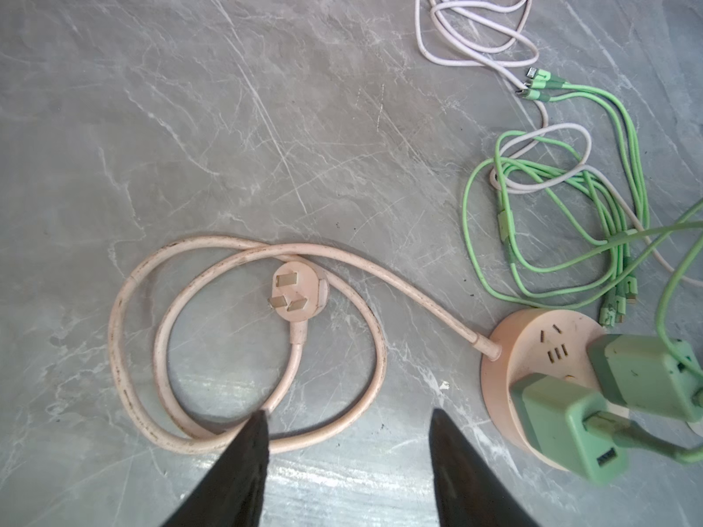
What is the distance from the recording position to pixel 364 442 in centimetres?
20.3

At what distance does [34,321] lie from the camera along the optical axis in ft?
0.580

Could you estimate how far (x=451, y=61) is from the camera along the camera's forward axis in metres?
0.253

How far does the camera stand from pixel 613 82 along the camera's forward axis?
292 millimetres

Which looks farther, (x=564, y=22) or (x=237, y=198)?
(x=564, y=22)

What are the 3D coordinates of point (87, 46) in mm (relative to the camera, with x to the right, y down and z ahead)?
(-183, -141, 202)

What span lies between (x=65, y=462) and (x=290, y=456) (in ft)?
0.416

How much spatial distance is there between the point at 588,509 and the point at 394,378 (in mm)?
180

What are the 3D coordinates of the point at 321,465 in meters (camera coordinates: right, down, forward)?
(-0.019, 0.124, 0.196)

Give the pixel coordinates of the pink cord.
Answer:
[438, 308]

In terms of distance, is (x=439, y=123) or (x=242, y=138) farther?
(x=439, y=123)

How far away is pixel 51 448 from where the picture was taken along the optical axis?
0.171 metres

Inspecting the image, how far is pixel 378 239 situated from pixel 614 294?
209 mm

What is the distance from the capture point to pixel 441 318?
211 millimetres

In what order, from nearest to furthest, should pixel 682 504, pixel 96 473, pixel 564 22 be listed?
1. pixel 96 473
2. pixel 682 504
3. pixel 564 22

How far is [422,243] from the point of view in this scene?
0.756 ft

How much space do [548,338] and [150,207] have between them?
287mm

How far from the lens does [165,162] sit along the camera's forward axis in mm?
202
